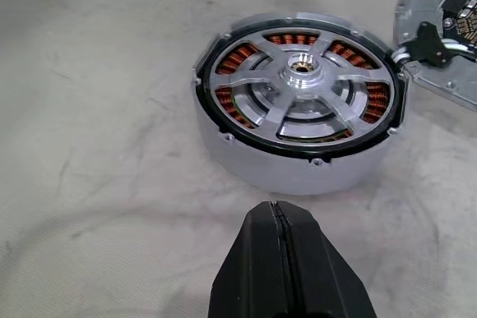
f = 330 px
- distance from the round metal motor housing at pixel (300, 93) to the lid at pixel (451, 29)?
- About 7.6 cm
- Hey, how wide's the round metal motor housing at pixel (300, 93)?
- About 9.2 cm
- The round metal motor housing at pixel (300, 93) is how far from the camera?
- About 13.9 cm
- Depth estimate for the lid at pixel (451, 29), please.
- About 14.5 cm
